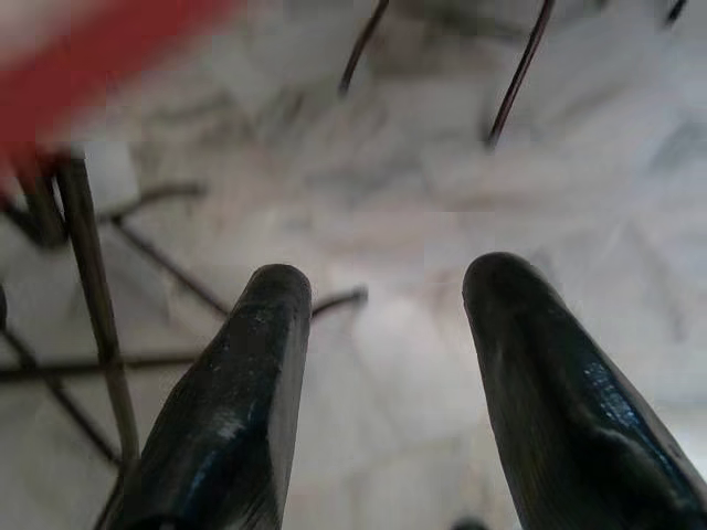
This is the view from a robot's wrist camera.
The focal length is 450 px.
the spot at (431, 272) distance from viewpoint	81.8 centimeters.
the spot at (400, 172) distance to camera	91.2 centimeters.
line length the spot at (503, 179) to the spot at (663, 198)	30.2 centimeters.
